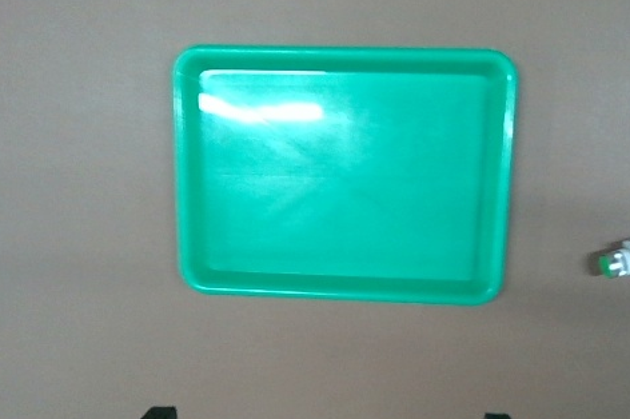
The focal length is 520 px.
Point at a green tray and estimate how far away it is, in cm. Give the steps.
Position in the image: (346, 171)
Edges: (177, 170), (509, 177)
Apparent span = sqrt((509 - 177)^2 + (177 - 170)^2) = 332 px
Physical span ≈ 33.8 cm
Distance from the camera = focal length * physical span / apparent span = 520 * 33.8 / 332 = 52.9 cm
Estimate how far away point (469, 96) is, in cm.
52.0
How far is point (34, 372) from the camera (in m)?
0.605
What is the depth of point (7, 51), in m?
0.536
